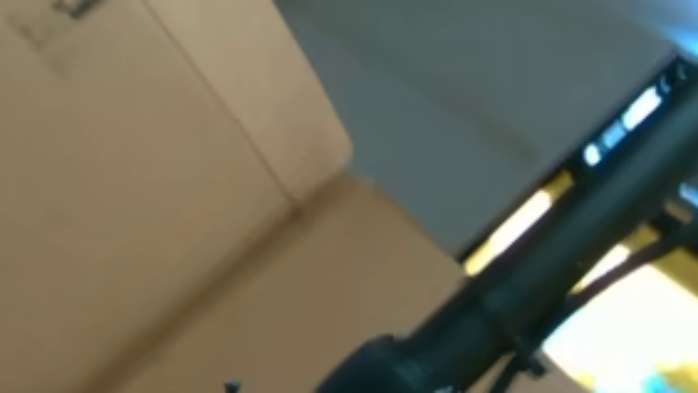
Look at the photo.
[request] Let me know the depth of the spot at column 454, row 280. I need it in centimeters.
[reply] About 118 centimeters
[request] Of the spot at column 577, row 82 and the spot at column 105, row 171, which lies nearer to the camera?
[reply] The spot at column 105, row 171
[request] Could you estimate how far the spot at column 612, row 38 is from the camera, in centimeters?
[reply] About 365 centimeters
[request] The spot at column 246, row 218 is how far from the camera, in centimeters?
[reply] About 134 centimeters
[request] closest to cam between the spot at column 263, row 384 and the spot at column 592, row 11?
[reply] The spot at column 263, row 384
